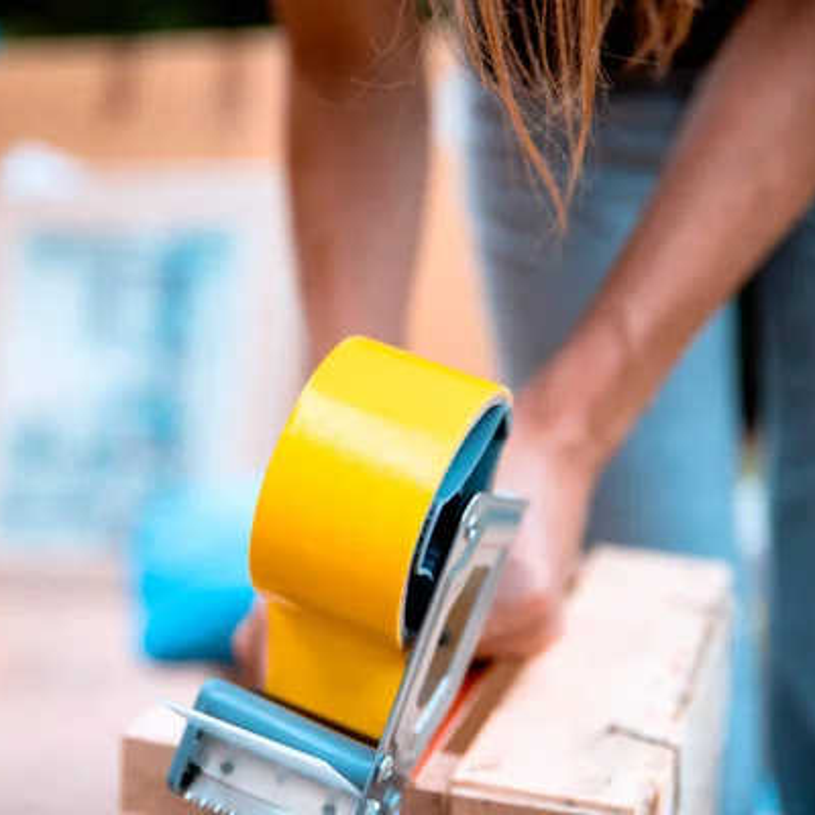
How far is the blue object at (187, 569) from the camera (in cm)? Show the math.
Edge pixels: (196, 483), (188, 661)
Physical span ≈ 16.2 cm
Span in the image = √((196 − 188)² + (661 − 483)²) = 178 px
Focal length ≈ 1200 px
Distance = focal length × physical span ÷ span in the image = 1200 × 16.2 ÷ 178 = 109.2 cm
